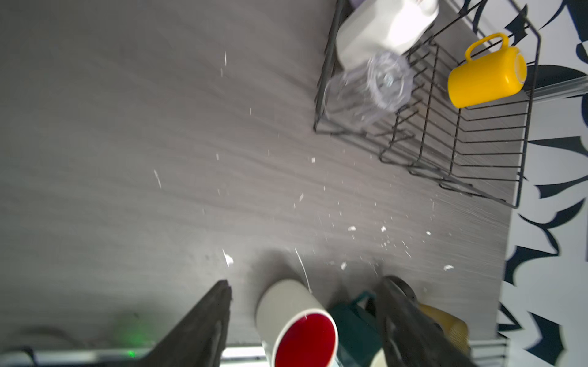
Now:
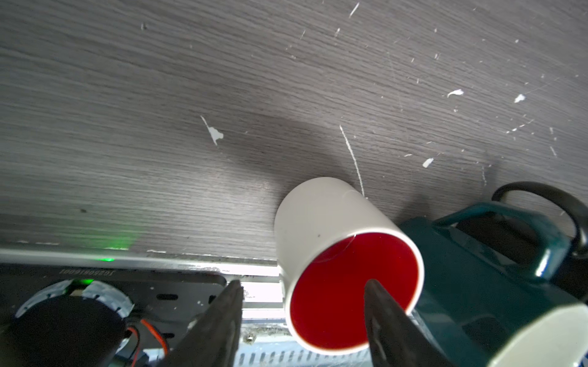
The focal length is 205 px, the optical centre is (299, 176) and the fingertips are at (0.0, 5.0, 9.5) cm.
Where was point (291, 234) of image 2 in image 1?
[268, 319]
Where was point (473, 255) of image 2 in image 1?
[367, 324]
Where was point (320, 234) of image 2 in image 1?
[284, 317]
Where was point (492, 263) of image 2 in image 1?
[375, 329]
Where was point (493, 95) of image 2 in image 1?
[370, 228]
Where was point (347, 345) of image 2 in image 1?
out of view
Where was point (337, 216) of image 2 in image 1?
[295, 305]
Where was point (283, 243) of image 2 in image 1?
[264, 325]
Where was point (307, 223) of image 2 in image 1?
[277, 310]
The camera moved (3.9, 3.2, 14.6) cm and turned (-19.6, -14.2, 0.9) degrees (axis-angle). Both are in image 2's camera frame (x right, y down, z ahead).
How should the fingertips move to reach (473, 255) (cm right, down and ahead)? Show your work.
Same point in image 1: (367, 324)
Lens distortion: small
With the camera's turn undone = (367, 324) rotated by (19.6, 14.2, -0.9) degrees = (414, 244)
Shift in x = 414 - 473 = -59 px
Pixels from centre = 414 - 299 = 115 px
Depth = (focal length * move right - pixels from centre * move ahead) / shift = (205 * 3.9 - 115 * 14.6) / (-59) = (799.5 - 1679) / (-59) = -879.5 / (-59) = 14.9 cm
Right of the camera ~ 12.7 cm
Down from the camera ~ 5.4 cm
Offset = (right, down, depth) - fingertips = (12.7, 5.4, 14.9) - (0.0, 5.0, 9.5) = (12.7, 0.4, 5.4) cm
Would closing now pinch that exact spot? no
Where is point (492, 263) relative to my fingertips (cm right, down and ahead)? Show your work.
Same point in image 1: (375, 329)
Lens distortion: small
With the camera's turn undone = (375, 329) rotated by (19.6, 14.2, -0.9) degrees = (422, 249)
Shift in x = 422 - 492 = -70 px
Pixels from centre = 422 - 299 = 123 px
Depth = (focal length * move right - pixels from centre * move ahead) / shift = (205 * 3.9 - 123 * 14.6) / (-70) = (799.5 - 1795.8) / (-70) = -996.3 / (-70) = 14.2 cm
Right of the camera ~ 13.3 cm
Down from the camera ~ 5.7 cm
Offset = (right, down, depth) - fingertips = (13.3, 5.7, 14.2) - (0.0, 5.0, 9.5) = (13.3, 0.7, 4.7) cm
Would closing now pinch that exact spot? no
